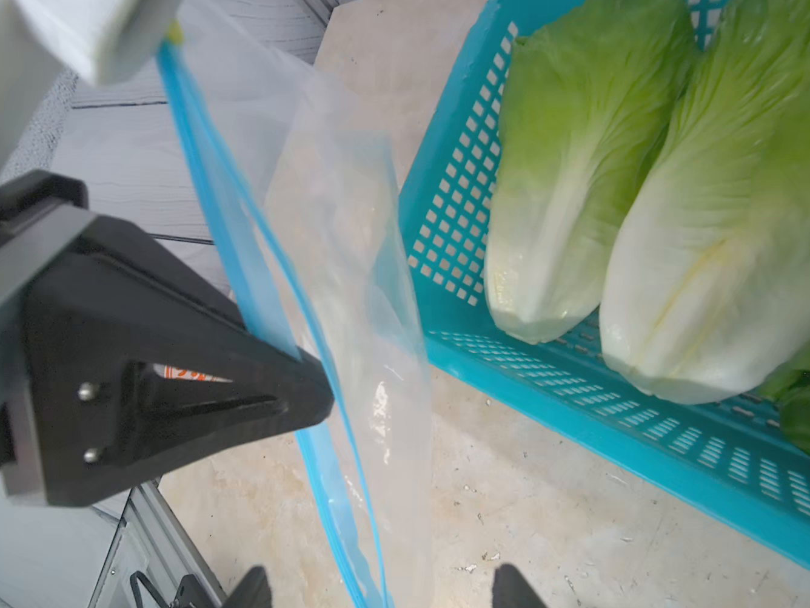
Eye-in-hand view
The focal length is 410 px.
Keeping the gripper still, would the cabbage at (600, 67) need to go left to be in line with it?
[a] No [b] Yes
b
State which way the teal basket at (717, 454) must move sideways for it to be horizontally centred in the photo.
[a] left [b] right
a
To get the teal basket at (717, 454) onto the cabbage at (600, 67), is the required image direction down or up?
[a] down [b] up
b
